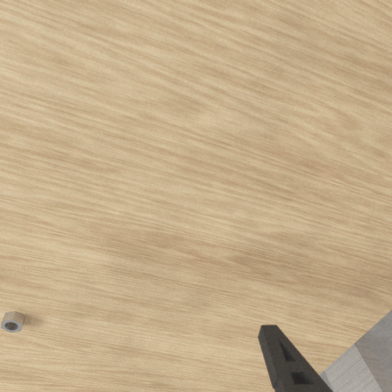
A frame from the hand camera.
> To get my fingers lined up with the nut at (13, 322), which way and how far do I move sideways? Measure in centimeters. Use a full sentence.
The arm's lateral step to align the jaws with the nut at (13, 322) is 7.7 cm left.
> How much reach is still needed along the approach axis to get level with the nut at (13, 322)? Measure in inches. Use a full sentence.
The forward offset of the nut at (13, 322) from the gripper's fingertips along the gripper's pointing direction is 2.7 in.
